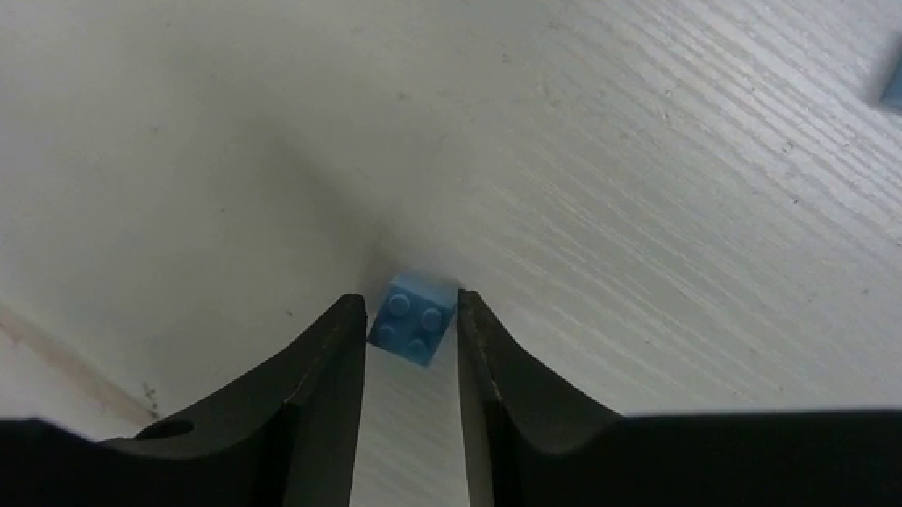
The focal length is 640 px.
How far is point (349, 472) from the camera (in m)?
0.12
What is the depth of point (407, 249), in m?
0.15
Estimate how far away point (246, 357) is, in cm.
16.1
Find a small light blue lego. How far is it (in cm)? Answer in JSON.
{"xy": [417, 310], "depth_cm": 15.0}
